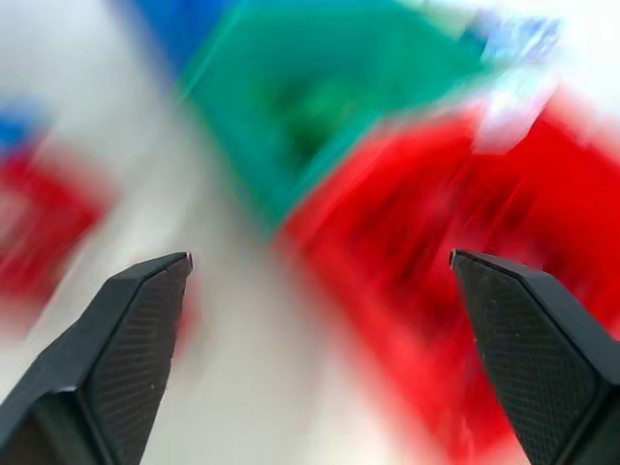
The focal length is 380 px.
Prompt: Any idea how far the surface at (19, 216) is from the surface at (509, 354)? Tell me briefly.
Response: The surface at (19, 216) and the surface at (509, 354) are 213 mm apart.

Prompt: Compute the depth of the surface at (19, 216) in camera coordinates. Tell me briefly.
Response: The range from the camera to the surface at (19, 216) is 185 mm.

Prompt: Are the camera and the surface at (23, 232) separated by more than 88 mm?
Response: yes

